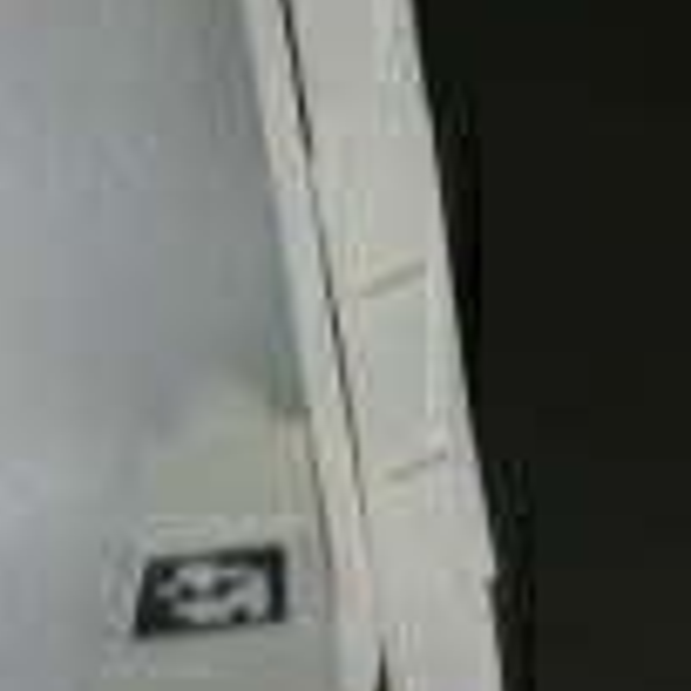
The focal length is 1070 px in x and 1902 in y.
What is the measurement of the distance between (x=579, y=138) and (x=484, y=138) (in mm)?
19

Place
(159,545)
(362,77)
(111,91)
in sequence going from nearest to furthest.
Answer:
1. (159,545)
2. (362,77)
3. (111,91)

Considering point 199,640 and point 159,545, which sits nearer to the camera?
point 199,640

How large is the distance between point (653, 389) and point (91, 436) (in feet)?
0.382

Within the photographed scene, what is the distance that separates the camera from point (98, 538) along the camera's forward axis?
0.218m

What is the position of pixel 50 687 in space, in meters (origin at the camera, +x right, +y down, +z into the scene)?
(-0.061, 0.040, 0.220)

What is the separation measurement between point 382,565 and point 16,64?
0.090 m

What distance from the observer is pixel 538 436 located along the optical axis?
22.6 cm

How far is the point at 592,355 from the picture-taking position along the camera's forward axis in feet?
0.739

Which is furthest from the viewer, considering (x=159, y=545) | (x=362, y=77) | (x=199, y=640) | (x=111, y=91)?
(x=111, y=91)

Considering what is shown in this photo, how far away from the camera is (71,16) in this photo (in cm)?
20.7

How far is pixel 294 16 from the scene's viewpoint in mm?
187

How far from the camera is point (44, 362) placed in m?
0.213

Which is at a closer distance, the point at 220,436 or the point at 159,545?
the point at 159,545

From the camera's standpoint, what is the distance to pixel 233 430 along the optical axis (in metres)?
0.198

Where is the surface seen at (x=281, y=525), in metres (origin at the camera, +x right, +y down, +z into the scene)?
(-0.009, 0.015, 0.156)

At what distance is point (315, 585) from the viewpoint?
14.1 cm

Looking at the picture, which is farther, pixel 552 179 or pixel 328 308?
pixel 552 179

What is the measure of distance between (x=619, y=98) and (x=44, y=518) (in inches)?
4.99

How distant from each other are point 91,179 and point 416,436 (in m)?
0.071

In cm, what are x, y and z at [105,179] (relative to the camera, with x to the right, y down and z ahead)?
(-4.8, -1.9, 21.1)

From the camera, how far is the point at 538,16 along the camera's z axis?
0.712 feet
